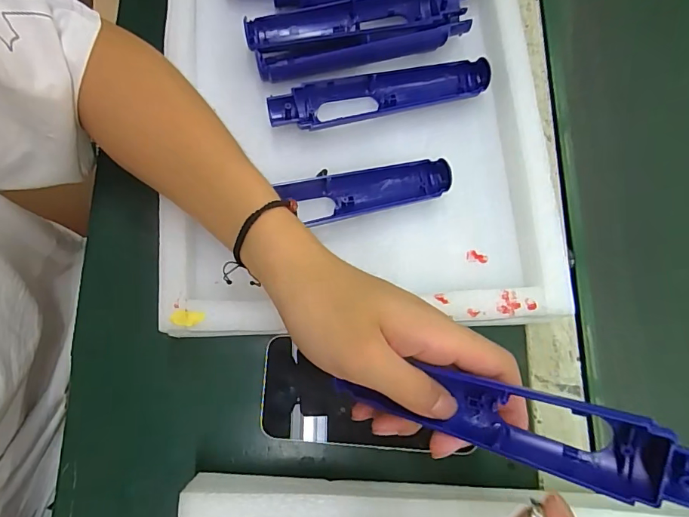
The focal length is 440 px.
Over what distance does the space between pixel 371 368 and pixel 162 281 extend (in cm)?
16.1

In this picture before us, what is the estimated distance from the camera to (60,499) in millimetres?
300

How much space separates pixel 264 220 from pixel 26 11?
0.648 ft

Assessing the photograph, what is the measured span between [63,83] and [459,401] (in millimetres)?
310

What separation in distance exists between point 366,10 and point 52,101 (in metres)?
0.249

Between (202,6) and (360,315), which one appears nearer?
(360,315)

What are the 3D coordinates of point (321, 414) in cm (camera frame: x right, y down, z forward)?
(-1.8, 11.5, 32.4)

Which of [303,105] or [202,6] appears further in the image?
[202,6]

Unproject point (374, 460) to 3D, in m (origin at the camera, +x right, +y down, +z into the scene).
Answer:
(0.020, 0.144, 0.319)

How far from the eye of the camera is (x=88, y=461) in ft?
1.010

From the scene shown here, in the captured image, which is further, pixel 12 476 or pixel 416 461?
pixel 12 476

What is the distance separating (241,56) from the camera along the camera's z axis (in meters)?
0.408

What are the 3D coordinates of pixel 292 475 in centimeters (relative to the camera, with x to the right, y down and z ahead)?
(-3.8, 15.4, 31.2)

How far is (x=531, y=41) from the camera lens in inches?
16.74

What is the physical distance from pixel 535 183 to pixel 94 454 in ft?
1.278

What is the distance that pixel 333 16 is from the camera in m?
0.362

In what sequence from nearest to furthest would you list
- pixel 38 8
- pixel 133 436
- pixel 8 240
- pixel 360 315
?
pixel 360 315, pixel 38 8, pixel 133 436, pixel 8 240

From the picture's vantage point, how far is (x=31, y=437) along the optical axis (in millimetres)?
415

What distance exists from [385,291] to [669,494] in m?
0.149

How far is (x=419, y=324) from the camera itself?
0.759 feet

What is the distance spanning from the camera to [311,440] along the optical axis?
32.0cm

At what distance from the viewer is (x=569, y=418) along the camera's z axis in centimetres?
48.2

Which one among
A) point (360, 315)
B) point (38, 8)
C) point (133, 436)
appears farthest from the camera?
point (133, 436)
